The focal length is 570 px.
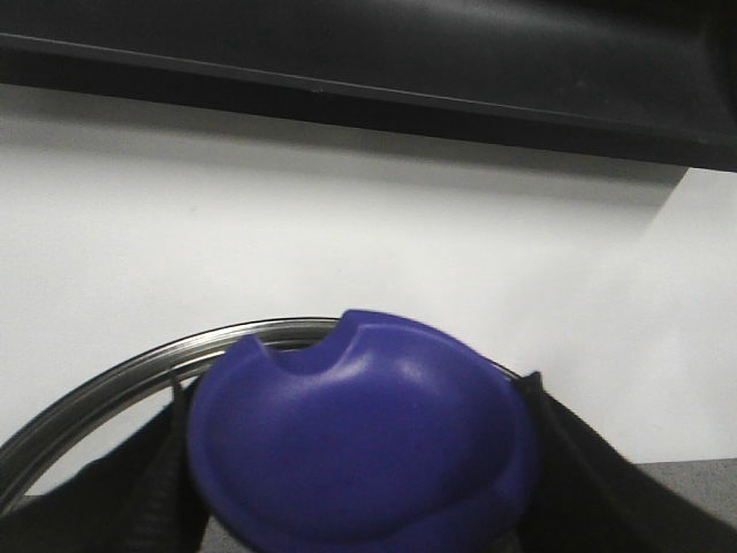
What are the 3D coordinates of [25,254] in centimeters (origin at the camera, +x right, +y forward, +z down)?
(-21.1, 35.2, 0.0)

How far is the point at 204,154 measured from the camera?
35.7 centimetres

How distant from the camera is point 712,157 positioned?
38.3cm

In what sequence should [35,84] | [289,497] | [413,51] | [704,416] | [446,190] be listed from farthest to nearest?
[704,416] > [446,190] > [413,51] > [35,84] > [289,497]

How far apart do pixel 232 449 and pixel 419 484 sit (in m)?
0.031

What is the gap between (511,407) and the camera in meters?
0.101

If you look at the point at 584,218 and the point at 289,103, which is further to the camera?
the point at 584,218

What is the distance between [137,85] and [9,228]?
14.1 centimetres

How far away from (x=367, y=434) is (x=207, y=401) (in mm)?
27

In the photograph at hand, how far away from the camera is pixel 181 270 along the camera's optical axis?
38.0 centimetres

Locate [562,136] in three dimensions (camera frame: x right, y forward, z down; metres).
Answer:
(0.117, 0.345, -0.071)

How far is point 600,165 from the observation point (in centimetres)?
43.8

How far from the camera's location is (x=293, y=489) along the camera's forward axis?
0.297ft

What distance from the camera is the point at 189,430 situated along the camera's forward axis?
91 millimetres

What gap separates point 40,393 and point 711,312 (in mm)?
543

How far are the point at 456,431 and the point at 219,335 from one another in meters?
0.115

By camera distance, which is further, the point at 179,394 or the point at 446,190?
the point at 446,190

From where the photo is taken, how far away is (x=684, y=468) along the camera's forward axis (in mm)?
556

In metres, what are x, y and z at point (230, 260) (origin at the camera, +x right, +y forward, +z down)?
(-0.094, 0.386, 0.005)

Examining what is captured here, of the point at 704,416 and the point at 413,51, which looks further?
the point at 704,416

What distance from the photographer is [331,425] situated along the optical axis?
9.7cm

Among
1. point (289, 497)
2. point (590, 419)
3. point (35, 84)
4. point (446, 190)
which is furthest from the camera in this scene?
point (590, 419)

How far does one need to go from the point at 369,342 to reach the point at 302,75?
0.734 ft
